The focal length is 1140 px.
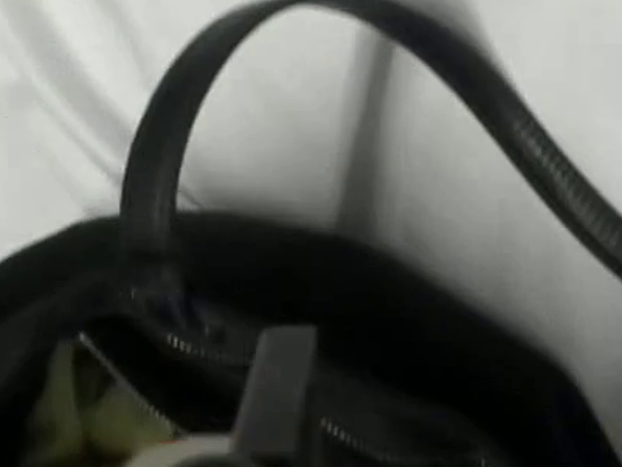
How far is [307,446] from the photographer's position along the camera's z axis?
140 mm

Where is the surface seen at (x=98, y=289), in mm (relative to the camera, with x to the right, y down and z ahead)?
(-57, 15, 318)

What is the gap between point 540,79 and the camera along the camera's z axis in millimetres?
336

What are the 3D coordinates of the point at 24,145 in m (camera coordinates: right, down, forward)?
(-0.114, -0.036, 0.468)

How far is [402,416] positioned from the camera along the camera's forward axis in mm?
316

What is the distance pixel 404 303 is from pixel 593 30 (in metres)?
0.104

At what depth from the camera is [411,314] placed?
0.360 meters

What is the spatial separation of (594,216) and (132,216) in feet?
0.467

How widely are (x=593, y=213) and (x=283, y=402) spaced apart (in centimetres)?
22.7

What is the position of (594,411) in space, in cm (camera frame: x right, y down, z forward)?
(9.5, 6.0, 37.4)

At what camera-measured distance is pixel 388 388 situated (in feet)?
1.051

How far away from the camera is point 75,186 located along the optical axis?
462 mm

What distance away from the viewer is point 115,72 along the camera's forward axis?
0.424 meters

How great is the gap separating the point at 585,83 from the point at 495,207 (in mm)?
54

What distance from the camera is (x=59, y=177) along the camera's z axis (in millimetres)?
464

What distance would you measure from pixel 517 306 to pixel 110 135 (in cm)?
16.9

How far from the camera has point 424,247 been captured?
38.4cm
